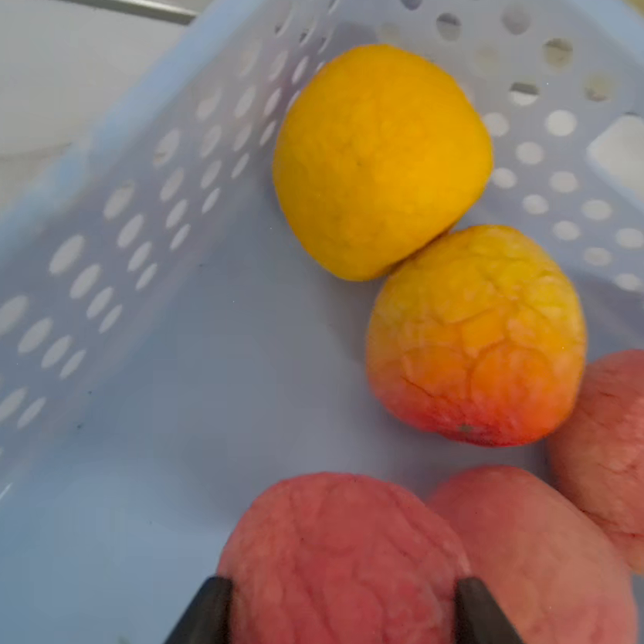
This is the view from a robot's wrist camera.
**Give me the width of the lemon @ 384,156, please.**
About 57 millimeters across.

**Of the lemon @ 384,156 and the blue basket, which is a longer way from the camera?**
The blue basket.

